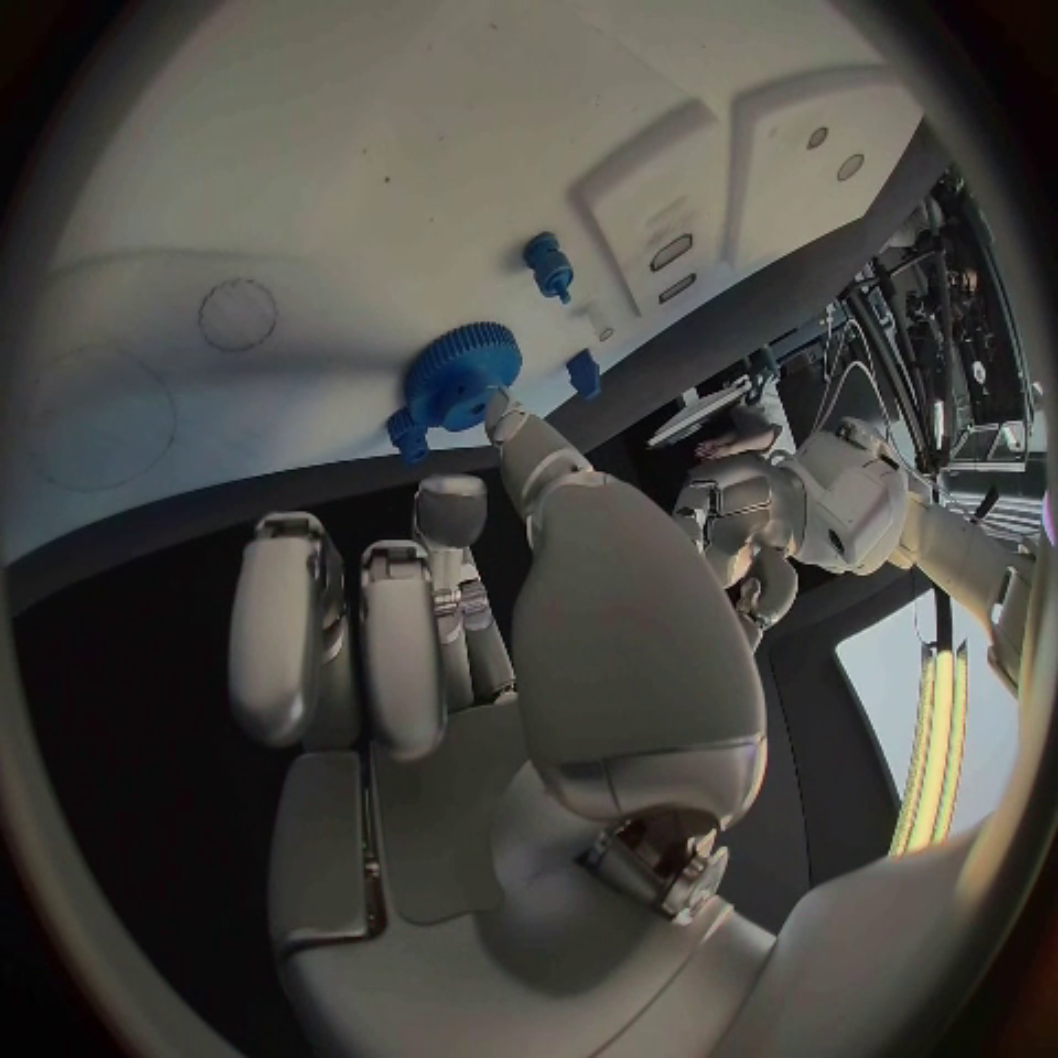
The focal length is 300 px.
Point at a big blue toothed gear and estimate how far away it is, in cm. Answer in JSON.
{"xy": [452, 380], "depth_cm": 12.6}
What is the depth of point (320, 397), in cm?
10.4
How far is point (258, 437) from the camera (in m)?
0.098
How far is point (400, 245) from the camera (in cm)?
6.7
